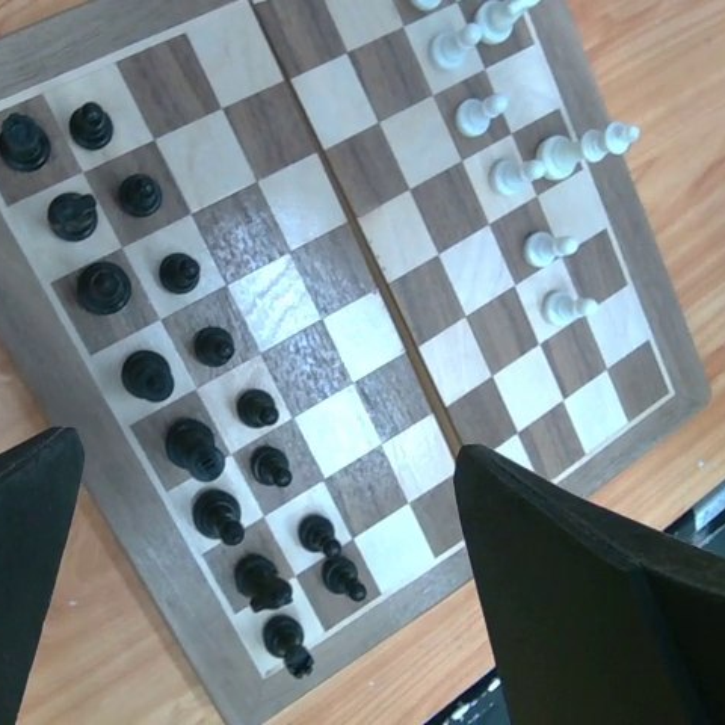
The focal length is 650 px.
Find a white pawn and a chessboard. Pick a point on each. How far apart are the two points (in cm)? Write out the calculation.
White pawn: pixel (547, 248), depth ≈ 29.2 cm
Chessboard: pixel (231, 233), depth ≈ 25.8 cm
Offset in the image plane ≈ 14.0 cm
Depth offset = 29.2 - 25.8 = 3.4 cm
Total distance = sqrt(offset in the image plane^2 + depth offset^2) = sqrt(14.0^2 + 3.4^2) = 14.4 cm
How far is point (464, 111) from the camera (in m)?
0.279
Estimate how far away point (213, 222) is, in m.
0.255
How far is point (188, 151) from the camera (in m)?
0.250
